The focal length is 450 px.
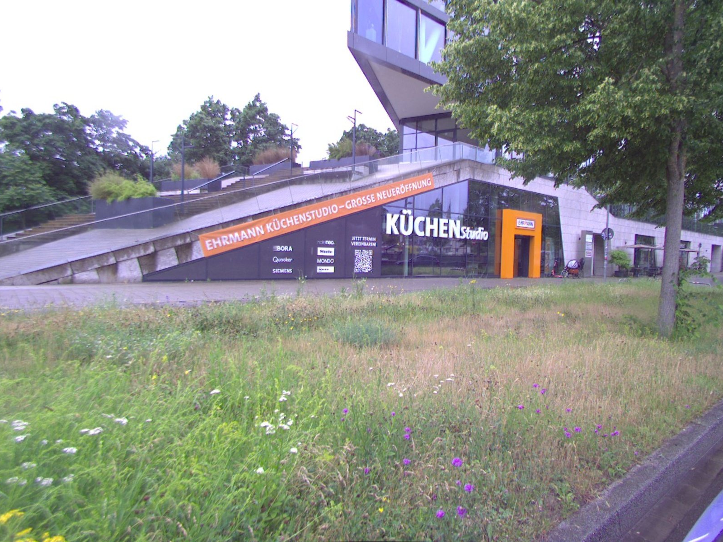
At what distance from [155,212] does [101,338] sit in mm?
14375

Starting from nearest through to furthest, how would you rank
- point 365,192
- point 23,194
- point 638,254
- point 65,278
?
point 65,278 < point 365,192 < point 23,194 < point 638,254

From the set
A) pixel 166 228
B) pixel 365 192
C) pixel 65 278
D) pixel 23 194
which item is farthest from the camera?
pixel 23 194

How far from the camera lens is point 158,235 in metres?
16.0

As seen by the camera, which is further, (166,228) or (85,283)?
(166,228)

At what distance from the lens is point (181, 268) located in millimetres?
16065

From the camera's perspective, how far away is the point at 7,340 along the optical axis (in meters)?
5.32

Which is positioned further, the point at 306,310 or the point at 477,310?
the point at 477,310

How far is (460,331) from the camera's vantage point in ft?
23.7

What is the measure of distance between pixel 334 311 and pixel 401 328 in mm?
1554

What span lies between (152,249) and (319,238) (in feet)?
21.2

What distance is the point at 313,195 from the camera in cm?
1929

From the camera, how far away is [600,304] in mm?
11149

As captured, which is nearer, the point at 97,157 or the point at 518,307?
the point at 518,307

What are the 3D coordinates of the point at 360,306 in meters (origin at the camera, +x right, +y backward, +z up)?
(-0.02, -8.85, -0.68)

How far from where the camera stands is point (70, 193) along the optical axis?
36635 millimetres

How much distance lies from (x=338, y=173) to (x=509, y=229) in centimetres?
1083

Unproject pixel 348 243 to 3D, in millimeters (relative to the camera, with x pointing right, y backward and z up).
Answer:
(-552, -20006, 1181)

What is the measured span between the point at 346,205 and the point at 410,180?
3.95 meters

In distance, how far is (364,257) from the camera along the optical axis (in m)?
20.5

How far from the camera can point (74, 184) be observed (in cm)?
3671

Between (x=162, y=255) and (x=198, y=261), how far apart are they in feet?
3.91

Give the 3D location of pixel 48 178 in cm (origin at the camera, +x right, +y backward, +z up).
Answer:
(-2575, -3797, 739)
